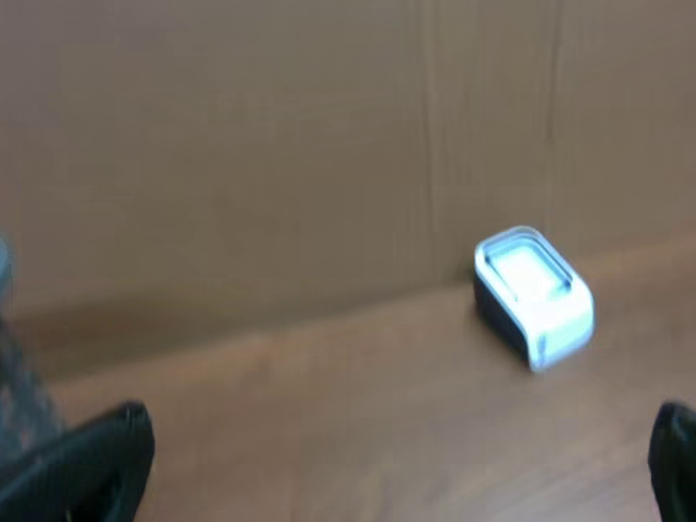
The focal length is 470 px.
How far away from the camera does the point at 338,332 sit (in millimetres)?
587

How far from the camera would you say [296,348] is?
0.58 metres

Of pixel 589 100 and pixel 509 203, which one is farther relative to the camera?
pixel 509 203

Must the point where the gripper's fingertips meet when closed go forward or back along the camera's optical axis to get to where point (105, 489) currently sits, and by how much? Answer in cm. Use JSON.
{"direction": "back", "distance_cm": 2.3}

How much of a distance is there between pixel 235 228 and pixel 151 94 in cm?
15.5

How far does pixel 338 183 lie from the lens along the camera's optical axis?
20.24 inches

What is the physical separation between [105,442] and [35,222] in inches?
20.05

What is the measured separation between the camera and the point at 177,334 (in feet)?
1.99

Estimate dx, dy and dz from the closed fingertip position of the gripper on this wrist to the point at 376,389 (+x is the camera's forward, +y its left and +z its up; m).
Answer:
(0.411, -0.022, -0.104)

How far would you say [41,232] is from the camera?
509mm

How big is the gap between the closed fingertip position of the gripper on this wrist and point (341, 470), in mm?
380

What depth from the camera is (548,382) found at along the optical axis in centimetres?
46.8

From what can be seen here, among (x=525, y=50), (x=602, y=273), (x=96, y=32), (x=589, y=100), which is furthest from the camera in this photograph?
(x=602, y=273)

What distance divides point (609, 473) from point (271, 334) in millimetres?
401

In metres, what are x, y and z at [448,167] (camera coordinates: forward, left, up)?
(0.519, -0.113, 0.104)

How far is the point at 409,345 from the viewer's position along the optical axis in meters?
0.55

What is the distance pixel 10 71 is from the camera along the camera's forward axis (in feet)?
1.38

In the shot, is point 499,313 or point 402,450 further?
point 499,313

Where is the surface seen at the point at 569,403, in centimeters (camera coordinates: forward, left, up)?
(44.3, -21.8, -14.1)

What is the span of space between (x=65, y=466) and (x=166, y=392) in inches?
21.06

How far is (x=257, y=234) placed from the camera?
541 millimetres

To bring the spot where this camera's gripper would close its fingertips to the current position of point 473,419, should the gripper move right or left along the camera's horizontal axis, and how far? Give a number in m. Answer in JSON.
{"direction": "right", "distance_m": 0.115}

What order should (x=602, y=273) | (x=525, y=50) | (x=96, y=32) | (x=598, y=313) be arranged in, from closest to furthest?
(x=96, y=32) → (x=525, y=50) → (x=598, y=313) → (x=602, y=273)

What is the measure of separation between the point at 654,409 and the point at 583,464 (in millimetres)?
96

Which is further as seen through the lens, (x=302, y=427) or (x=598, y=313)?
(x=598, y=313)

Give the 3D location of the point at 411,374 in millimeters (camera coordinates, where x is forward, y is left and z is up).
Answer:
(512, -70, -125)

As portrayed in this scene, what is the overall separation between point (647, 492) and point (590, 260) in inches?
23.35
